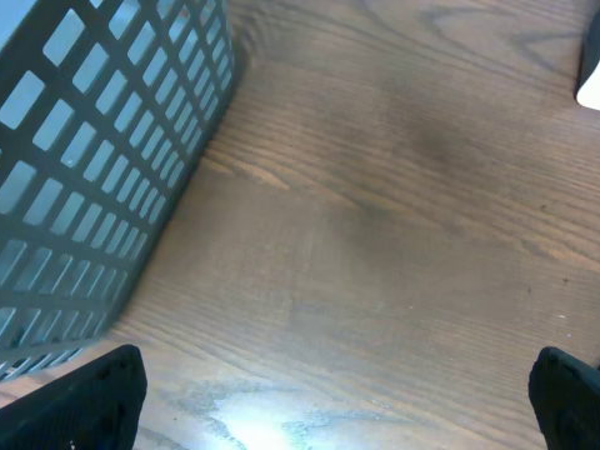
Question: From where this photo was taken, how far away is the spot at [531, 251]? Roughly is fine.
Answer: 387 mm.

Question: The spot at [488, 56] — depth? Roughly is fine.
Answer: 451 mm.

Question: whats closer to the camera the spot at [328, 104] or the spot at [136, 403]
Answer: The spot at [136, 403].

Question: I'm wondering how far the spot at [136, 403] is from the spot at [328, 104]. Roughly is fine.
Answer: 398 mm.

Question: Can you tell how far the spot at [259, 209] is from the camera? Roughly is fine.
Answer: 424 mm.

